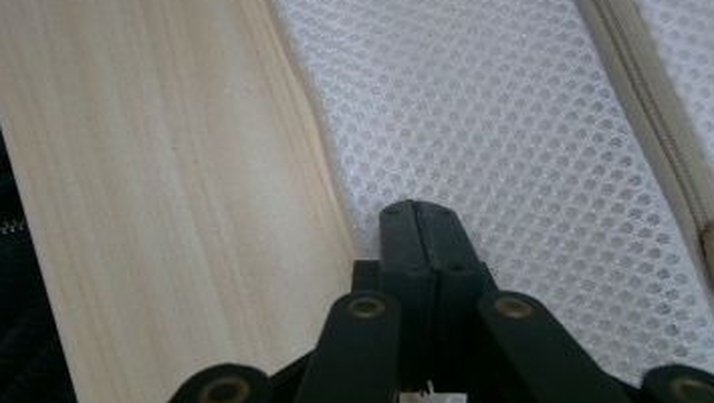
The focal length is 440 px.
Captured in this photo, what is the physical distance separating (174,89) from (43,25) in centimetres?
4.4

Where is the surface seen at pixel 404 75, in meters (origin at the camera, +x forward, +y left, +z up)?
(0.118, -0.013, 0.034)

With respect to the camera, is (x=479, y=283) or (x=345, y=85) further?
(x=345, y=85)

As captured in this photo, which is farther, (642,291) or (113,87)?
(113,87)

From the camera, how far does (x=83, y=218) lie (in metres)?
0.122

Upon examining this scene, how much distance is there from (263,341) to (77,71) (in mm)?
92

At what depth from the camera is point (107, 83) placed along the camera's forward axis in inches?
4.96

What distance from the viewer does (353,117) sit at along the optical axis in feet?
0.389

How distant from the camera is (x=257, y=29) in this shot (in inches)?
4.87

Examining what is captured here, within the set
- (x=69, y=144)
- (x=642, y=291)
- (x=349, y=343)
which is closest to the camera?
(x=349, y=343)

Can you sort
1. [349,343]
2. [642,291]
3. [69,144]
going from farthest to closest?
[69,144]
[642,291]
[349,343]

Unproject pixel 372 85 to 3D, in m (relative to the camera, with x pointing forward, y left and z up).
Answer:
(0.119, -0.004, 0.031)

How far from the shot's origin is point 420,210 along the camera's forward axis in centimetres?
9.2

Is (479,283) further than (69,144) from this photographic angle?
No

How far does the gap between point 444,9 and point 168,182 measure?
0.291 feet

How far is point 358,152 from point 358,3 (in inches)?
1.65

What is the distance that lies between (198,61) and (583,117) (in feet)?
0.344

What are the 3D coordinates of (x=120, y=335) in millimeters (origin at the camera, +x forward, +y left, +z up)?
(118, 63, -36)

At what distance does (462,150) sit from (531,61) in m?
0.030

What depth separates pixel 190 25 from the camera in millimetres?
126

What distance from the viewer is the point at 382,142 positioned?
0.384 feet

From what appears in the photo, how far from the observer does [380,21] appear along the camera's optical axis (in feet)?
0.396

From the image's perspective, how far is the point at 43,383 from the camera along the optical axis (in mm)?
147
